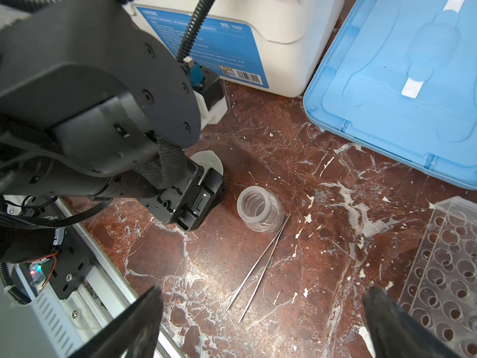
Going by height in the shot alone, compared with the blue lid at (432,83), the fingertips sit lower.
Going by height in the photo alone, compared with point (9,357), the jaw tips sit higher.
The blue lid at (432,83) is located 12.9 inches from the end effector's fingertips.
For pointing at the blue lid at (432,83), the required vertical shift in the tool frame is up.
